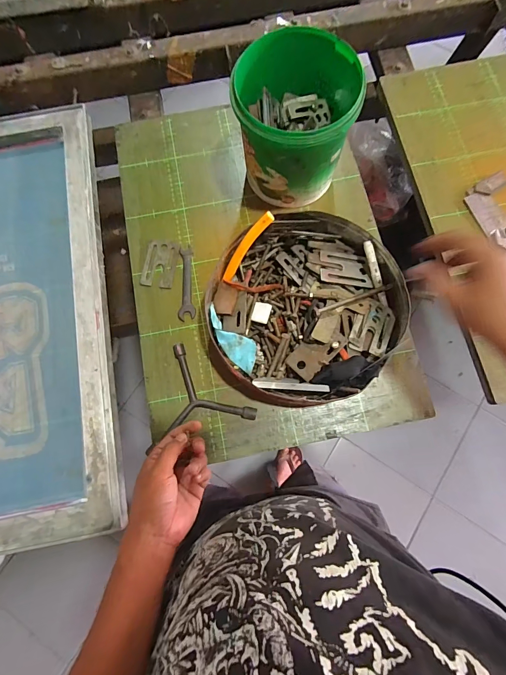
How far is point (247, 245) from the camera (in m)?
0.479
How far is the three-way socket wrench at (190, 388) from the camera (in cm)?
48.1
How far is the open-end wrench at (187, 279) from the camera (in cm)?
53.5
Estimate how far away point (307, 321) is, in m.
0.444
